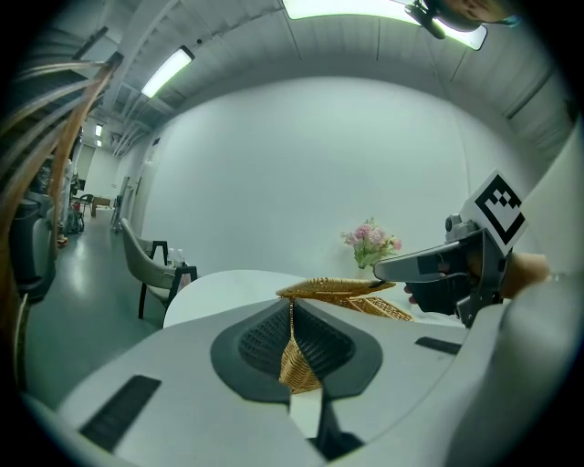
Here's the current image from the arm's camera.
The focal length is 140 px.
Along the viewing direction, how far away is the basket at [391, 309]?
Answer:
29.8 cm.
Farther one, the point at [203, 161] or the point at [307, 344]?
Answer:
The point at [203, 161].
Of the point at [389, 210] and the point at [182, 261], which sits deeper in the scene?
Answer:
The point at [182, 261].
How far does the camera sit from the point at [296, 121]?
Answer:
77.4 cm.
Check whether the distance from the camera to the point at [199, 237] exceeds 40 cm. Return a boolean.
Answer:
True
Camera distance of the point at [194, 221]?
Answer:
98.3 cm.
